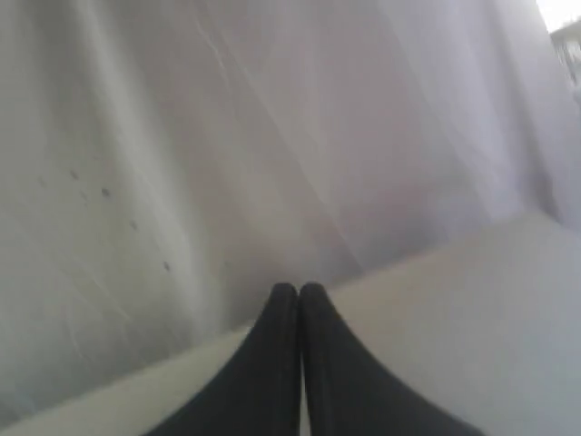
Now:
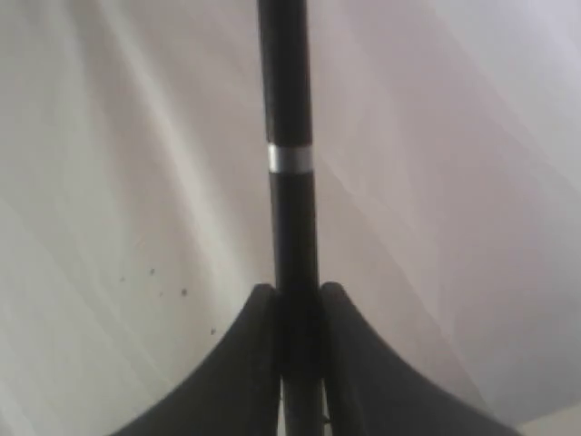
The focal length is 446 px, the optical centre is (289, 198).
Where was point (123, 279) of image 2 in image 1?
[36, 181]
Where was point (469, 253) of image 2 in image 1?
[352, 159]
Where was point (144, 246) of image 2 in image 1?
[59, 150]
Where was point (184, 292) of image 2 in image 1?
[105, 191]
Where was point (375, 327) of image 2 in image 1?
[276, 219]
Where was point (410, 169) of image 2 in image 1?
[311, 88]
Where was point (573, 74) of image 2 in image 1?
[439, 17]
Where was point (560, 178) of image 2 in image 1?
[422, 101]
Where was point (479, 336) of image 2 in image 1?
[354, 222]
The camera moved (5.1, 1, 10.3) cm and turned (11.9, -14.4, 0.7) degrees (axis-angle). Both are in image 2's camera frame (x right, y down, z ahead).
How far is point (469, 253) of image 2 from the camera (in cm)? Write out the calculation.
Match in image 1: (352, 159)
Lens distortion: small
Corrected for the turn = (352, 159) rotated by (-11.9, 14.4, -0.7) degrees = (474, 251)
Parallax in x = 474 - 469 = 5 px, too small to triangulate
Depth by eye ≈ 61.6 cm
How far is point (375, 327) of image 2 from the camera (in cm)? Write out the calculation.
Match in image 1: (276, 219)
Lens distortion: small
Corrected for the turn = (276, 219) rotated by (-11.9, 14.4, -0.7) degrees = (393, 316)
Parallax in x = 393 - 375 = 18 px
Pixels from centre = 393 - 289 = 104 px
Depth = (focal length * move right - pixels from centre * move ahead) / parallax = (446 * 5.1 - 104 * 10.3) / 18 = (2274.6 - 1071.2) / 18 = 1203.4 / 18 = 66.9 cm
